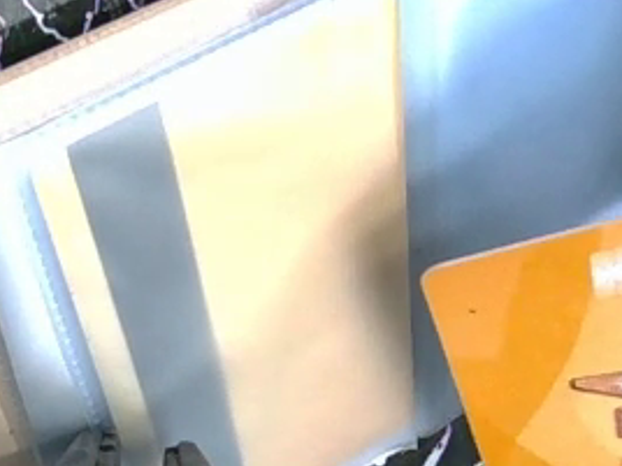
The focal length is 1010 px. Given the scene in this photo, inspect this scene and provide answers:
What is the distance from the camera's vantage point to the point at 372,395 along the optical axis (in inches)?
6.97

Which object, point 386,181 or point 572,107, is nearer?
point 386,181

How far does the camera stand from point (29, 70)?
0.11m

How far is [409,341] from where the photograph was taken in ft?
0.58

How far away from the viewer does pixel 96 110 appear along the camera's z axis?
0.12 meters

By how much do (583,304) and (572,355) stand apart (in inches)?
0.44

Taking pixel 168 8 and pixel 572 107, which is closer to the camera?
pixel 168 8

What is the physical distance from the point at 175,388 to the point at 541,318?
5.5 cm

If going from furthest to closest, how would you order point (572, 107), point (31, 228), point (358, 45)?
1. point (572, 107)
2. point (358, 45)
3. point (31, 228)

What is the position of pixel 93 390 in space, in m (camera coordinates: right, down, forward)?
(-0.030, 0.022, 0.136)

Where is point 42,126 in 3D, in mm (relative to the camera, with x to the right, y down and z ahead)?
(-31, -13, 116)

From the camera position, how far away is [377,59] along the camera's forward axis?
14.5 centimetres

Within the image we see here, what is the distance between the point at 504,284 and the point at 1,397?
0.242 feet

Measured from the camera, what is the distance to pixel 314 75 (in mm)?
139

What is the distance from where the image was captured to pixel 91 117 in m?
0.12

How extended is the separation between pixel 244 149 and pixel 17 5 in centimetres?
3.6

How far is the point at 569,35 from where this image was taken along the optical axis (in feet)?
0.56
